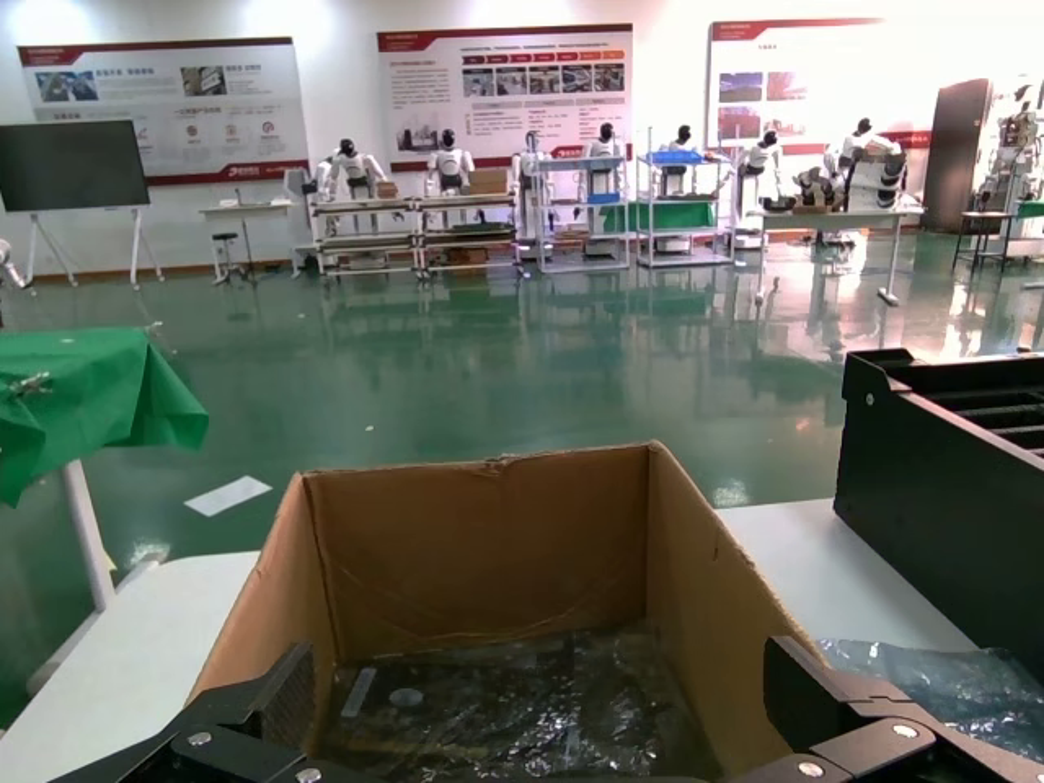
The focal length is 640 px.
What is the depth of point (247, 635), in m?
0.297
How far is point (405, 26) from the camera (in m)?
5.764
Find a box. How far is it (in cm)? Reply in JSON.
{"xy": [385, 561], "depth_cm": 44.1}
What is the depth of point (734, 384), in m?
3.226
